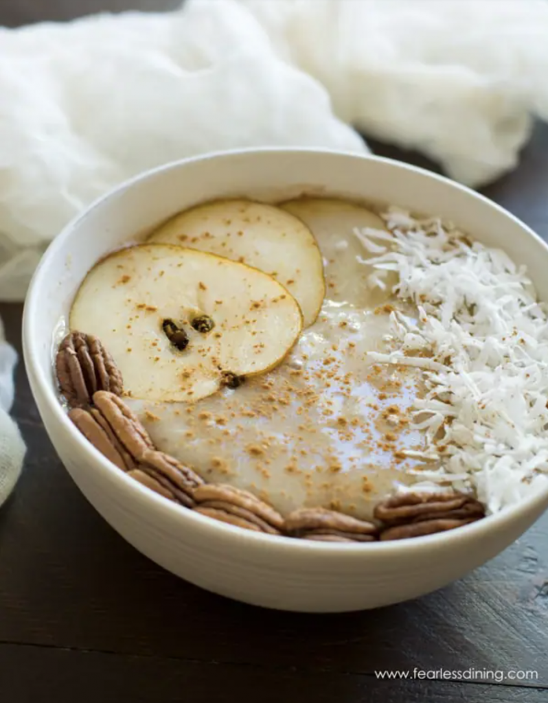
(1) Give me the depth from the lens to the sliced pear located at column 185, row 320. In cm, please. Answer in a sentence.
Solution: The range from the camera to the sliced pear located at column 185, row 320 is 34.9 cm.
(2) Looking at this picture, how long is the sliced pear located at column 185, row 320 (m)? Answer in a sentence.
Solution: The length of the sliced pear located at column 185, row 320 is about 0.063 m.
